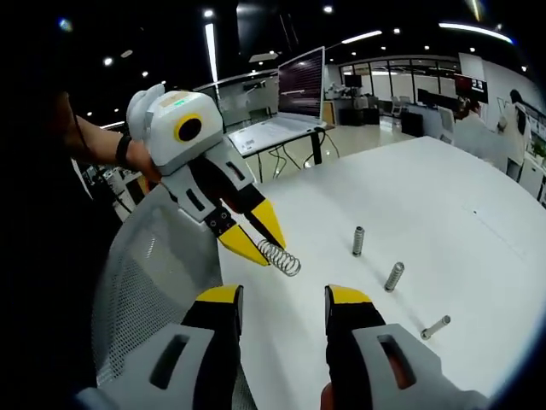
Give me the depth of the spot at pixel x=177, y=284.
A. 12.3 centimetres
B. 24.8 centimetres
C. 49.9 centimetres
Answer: B.
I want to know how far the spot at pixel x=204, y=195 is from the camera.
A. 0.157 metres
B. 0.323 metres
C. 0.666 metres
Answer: A.
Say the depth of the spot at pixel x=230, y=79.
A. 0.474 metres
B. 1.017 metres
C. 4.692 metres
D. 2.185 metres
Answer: C.
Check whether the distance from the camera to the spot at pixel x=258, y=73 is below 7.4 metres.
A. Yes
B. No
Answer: A.
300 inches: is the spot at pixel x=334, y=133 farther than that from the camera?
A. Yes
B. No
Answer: B.
